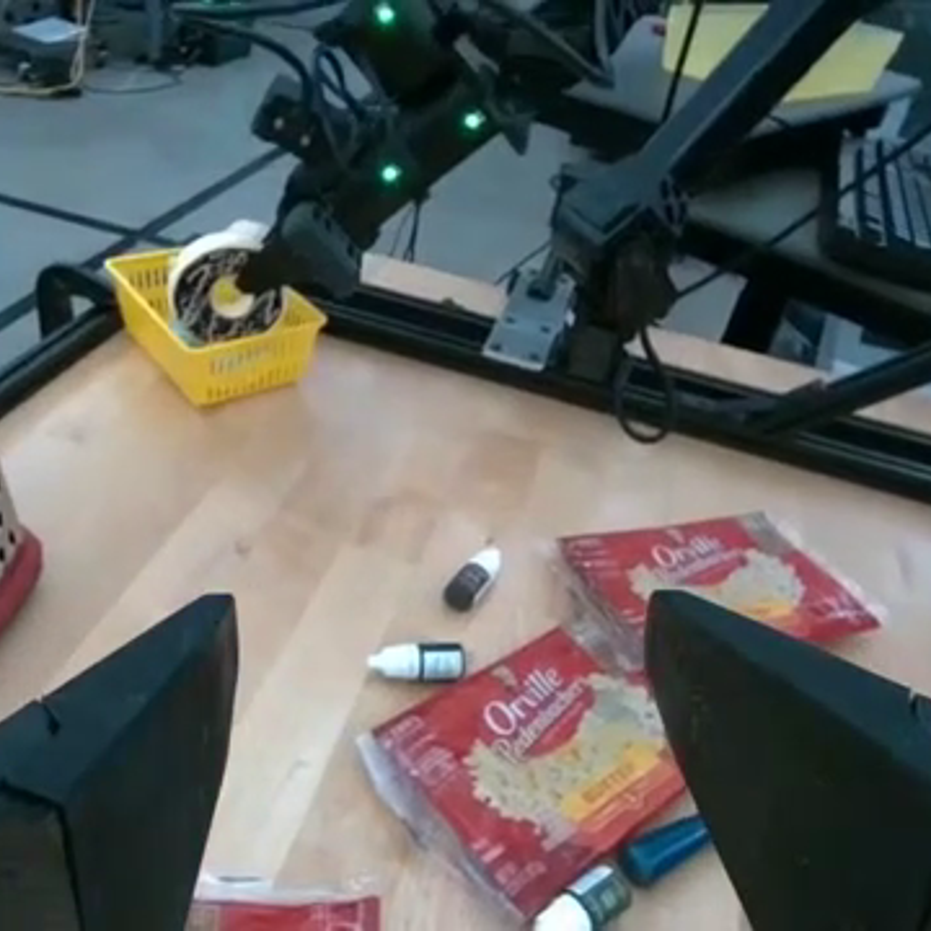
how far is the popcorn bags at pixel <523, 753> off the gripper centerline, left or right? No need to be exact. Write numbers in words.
Right sixty-three millimetres

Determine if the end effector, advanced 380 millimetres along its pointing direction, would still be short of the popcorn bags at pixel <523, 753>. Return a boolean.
False

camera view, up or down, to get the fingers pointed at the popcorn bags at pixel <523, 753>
Down

